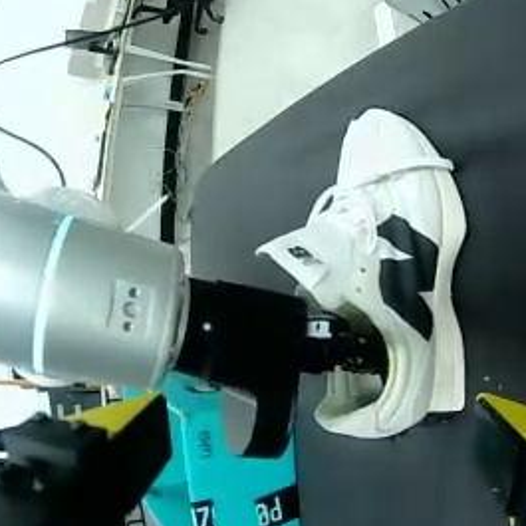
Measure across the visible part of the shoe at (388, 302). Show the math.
Physical size ≈ 23.3 cm
Edge pixels: (340, 164), (426, 412)
Size in pixels = sqrt((426 - 340)^2 + (412 - 164)^2) = 262 px
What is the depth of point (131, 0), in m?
2.729
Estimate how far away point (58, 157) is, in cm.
277.9
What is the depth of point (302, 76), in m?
1.935
